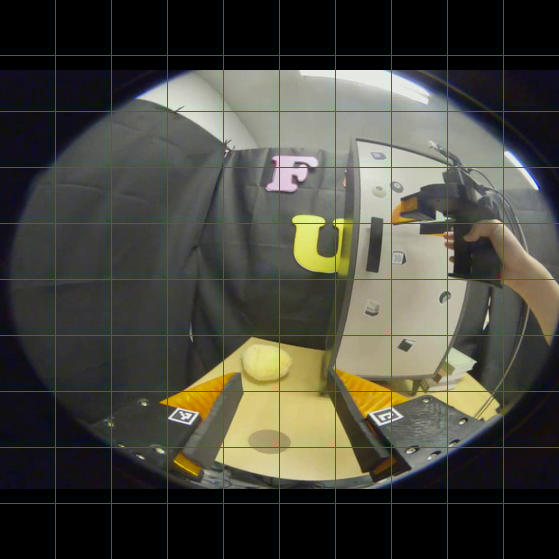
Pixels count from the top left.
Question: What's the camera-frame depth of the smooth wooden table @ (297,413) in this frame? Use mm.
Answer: 426

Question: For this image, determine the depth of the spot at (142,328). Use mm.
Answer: 661

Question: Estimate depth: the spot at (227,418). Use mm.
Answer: 93

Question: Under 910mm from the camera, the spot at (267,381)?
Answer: Yes.

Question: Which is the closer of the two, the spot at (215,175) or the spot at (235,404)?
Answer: spot at (235,404)

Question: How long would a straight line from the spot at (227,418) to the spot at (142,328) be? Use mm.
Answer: 838

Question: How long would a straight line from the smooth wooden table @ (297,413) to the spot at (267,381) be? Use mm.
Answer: 207

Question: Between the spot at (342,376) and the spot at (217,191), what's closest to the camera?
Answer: spot at (342,376)

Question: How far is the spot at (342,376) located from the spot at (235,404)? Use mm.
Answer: 93

